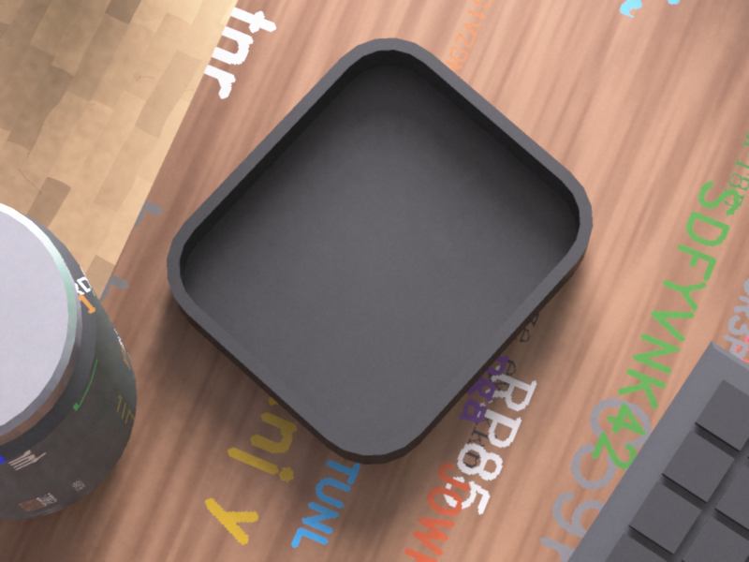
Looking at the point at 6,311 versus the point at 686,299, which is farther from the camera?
the point at 686,299

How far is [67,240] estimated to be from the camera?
75.7cm

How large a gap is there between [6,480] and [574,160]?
21.8 cm

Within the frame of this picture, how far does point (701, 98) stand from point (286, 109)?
13.5 cm

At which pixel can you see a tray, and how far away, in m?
[379, 250], 0.752 m

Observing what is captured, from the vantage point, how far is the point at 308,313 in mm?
748

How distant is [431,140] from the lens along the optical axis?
76.0 cm

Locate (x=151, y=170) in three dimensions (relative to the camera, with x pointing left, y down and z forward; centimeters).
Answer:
(7.2, -3.6, 76.2)

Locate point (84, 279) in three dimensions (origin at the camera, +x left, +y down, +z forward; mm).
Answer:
(79, 0, 642)

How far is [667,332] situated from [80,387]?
206mm

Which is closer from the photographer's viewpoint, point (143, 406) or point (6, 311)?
point (6, 311)

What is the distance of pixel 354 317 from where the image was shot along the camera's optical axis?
2.452ft

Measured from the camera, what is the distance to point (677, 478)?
2.365ft

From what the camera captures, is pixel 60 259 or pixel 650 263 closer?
pixel 60 259

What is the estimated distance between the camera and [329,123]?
0.762 meters

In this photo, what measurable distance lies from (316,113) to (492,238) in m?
0.069

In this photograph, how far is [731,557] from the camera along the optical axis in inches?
28.16

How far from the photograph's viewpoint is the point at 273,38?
771mm
